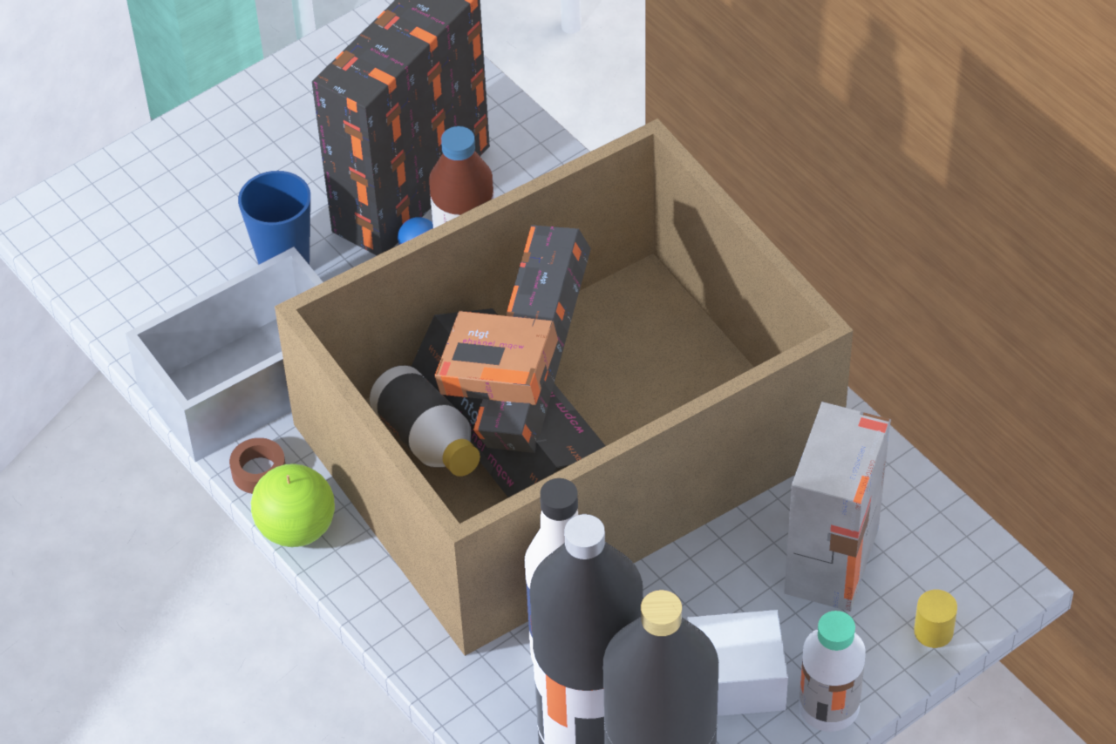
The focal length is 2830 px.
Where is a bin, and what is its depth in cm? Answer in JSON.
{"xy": [221, 356], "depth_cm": 263.4}
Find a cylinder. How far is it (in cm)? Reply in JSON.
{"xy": [935, 618], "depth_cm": 239.1}
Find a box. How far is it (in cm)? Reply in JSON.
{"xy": [836, 505], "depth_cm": 233.2}
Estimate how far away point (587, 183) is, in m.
2.56
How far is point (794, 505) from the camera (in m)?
2.35
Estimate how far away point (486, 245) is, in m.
2.54
